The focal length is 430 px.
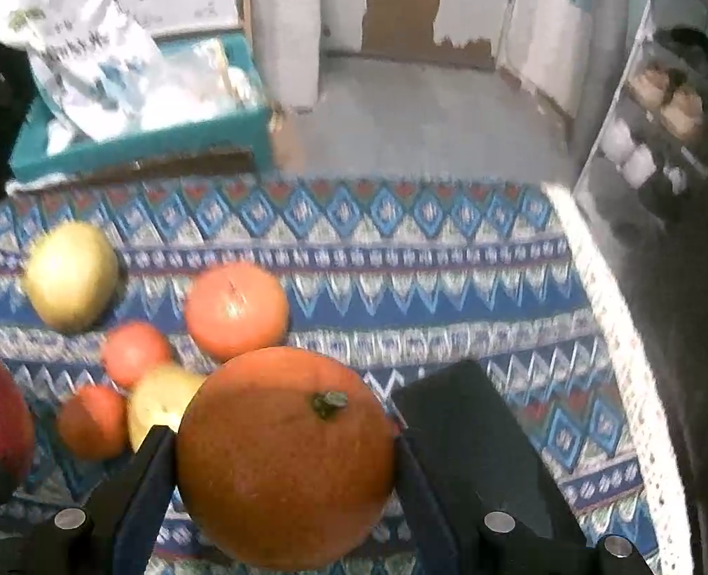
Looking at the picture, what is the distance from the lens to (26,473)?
113 mm

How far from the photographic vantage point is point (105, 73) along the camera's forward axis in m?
0.467

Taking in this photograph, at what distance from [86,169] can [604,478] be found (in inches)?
24.35

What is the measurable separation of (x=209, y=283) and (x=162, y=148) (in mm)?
314

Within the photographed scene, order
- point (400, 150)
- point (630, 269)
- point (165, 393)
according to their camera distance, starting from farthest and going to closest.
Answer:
point (400, 150) → point (630, 269) → point (165, 393)

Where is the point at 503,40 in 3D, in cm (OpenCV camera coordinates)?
(65.6, -102.3, 151.4)

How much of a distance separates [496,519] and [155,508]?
0.240ft

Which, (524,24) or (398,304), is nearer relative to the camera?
(398,304)

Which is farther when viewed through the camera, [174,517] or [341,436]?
[174,517]

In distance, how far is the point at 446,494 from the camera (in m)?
0.081

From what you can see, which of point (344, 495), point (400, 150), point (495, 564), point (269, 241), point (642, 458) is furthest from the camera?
point (400, 150)

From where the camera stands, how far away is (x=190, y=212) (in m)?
0.335

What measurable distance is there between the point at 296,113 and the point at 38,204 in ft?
3.145

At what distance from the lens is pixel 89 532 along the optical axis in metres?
0.059

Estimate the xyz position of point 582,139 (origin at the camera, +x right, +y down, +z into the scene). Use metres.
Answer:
(0.739, -0.478, 1.184)

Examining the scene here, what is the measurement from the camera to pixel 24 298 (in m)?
0.275

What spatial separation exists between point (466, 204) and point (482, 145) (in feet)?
3.062

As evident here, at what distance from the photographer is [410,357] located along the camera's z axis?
0.982 feet

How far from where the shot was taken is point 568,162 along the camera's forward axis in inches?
48.44

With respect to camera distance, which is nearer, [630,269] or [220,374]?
[220,374]

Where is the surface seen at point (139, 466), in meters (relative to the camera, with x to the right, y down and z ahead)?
(-0.047, 0.040, 0.081)

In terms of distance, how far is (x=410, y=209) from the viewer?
0.364 metres

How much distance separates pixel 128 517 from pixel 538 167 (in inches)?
51.96
